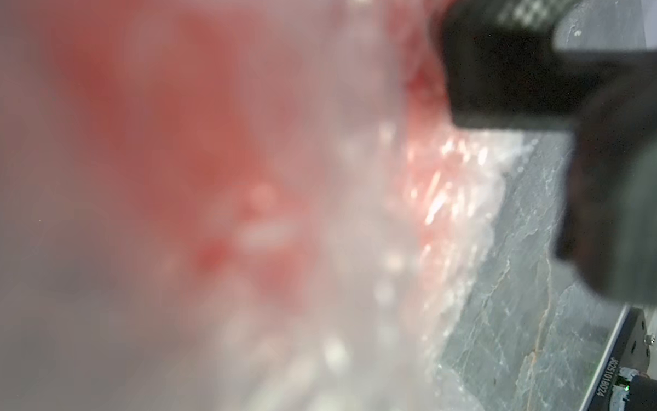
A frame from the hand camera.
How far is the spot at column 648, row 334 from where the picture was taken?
14.1 in

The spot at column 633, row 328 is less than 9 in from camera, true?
Nope

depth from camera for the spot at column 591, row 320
11.0 in

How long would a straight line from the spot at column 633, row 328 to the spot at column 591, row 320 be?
3.7 in

